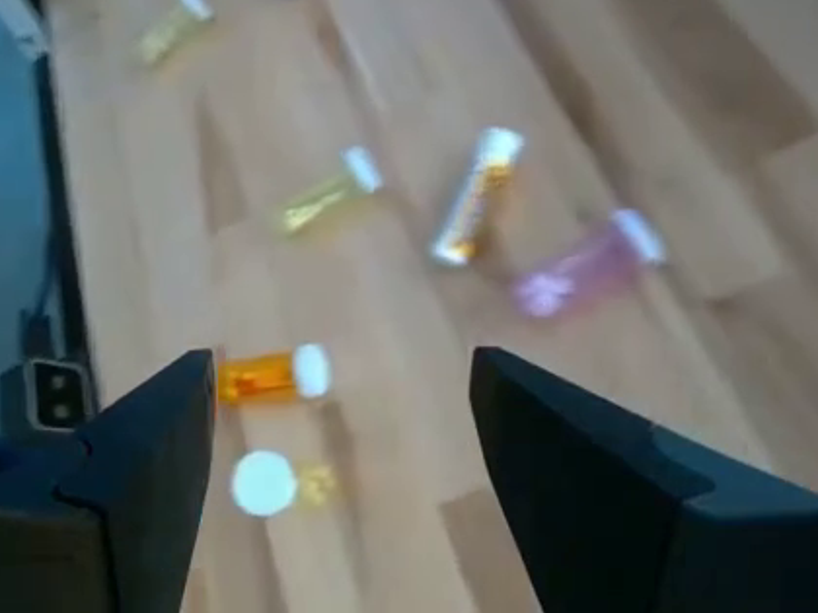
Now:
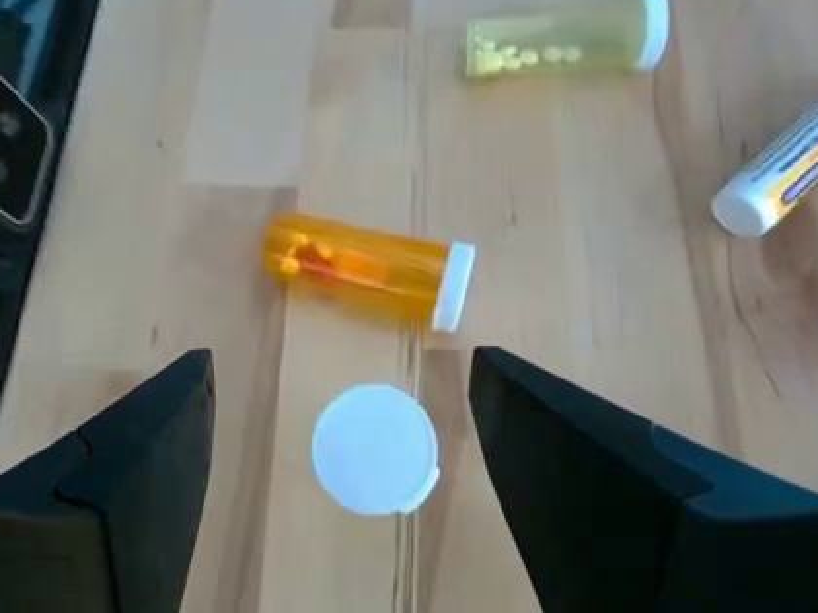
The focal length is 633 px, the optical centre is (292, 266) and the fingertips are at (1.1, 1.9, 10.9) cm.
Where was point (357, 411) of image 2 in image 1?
[268, 463]
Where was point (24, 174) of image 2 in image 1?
[77, 408]
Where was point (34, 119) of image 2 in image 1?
[71, 371]
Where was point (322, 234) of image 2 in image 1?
[241, 367]
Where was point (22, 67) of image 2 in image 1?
[54, 342]
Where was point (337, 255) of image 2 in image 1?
[253, 376]
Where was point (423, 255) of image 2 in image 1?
[289, 359]
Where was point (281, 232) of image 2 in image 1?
[221, 375]
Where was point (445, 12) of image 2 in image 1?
[269, 196]
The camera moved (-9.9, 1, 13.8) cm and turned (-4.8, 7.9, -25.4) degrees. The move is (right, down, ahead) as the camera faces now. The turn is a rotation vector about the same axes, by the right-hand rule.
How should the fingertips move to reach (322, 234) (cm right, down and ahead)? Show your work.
In image 1: (241, 367)
Lens distortion: small
With the camera's turn undone = (241, 367) rotated by (4.8, -7.9, 25.4) degrees = (127, 265)
Parallax in x = 127 - 322 = -195 px
Pixels from centre = 127 - 292 = -165 px
Depth = (focal length * move right - pixels from centre * move ahead) / parallax = (633 * (-9.9) - (-165) * 13.8) / (-195) = (-6266.7 - (-2277)) / (-195) = -3989.7 / (-195) = 20.5 cm
Right of the camera = (x - centre x) * depth / focal length = (322 - 292) * 20.5 / 633 = 1.0 cm
Down from the camera = (y - centre y) * depth / focal length = (234 - 266) * 20.5 / 633 = -1.0 cm
From the fingertips = (right, down, depth) - fingertips = (1.0, -1.0, 20.5) - (1.1, 1.9, 10.9) = (-0.1, -2.9, 9.6) cm
Between the fingers? no
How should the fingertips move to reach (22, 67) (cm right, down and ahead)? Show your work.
In image 1: (54, 342)
Lens distortion: small
With the camera's turn undone = (54, 342) rotated by (4.8, -7.9, 25.4) degrees = (-48, 157)
Parallax in y = 157 - 67 = 90 px
Pixels from centre = 157 - 266 = -109 px
Depth = (focal length * move down - pixels from centre * move ahead) / parallax = (633 * 1 - (-109) * 13.8) / 90 = (633 - (-1504.2)) / 90 = 2137.2 / 90 = 23.7 cm
Right of the camera = (x - centre x) * depth / focal length = (22 - 292) * 23.7 / 633 = -10.1 cm
Down from the camera = (y - centre y) * depth / focal length = (67 - 266) * 23.7 / 633 = -7.5 cm
From the fingertips = (right, down, depth) - fingertips = (-10.1, -7.5, 23.7) - (1.1, 1.9, 10.9) = (-11.2, -9.4, 12.8) cm
Between the fingers? no
